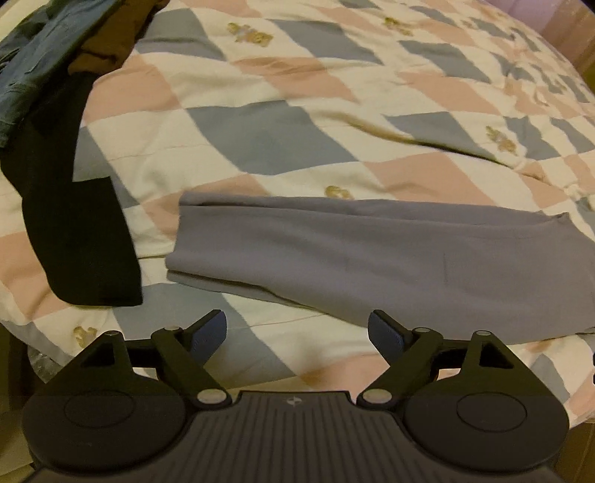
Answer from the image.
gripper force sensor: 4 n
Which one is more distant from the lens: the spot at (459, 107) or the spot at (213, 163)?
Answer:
spot at (459, 107)
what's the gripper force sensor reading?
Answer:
the gripper force sensor reads 4 n.
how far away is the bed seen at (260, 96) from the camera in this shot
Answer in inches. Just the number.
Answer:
13.5
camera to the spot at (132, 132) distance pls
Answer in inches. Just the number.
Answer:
11.2
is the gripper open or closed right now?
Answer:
it's open
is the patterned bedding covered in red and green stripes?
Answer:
no, it has a diamond pattern in grey, peach and cream
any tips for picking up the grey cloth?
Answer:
pinch it gently by an edge and lift slowly so you don't grab the bedding underneath.
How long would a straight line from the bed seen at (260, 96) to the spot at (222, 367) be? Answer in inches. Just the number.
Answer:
13.3
